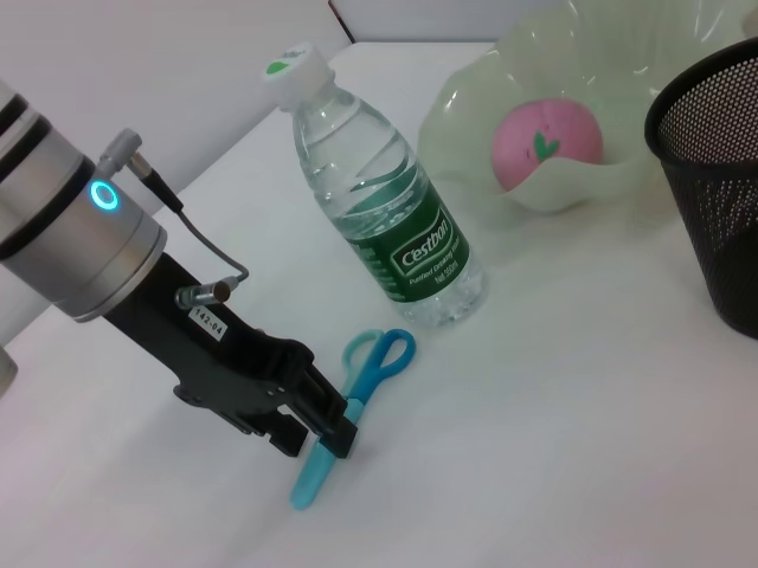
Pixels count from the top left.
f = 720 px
the bottle at (x=391, y=225) how wide
Measure in inches.

2.2

Next, the distance between the bottle at (x=391, y=225) and the blue scissors at (x=357, y=381). Measure in inches.

4.1

Actual length of the bottle at (x=391, y=225), please. Measure in inches.

7.1

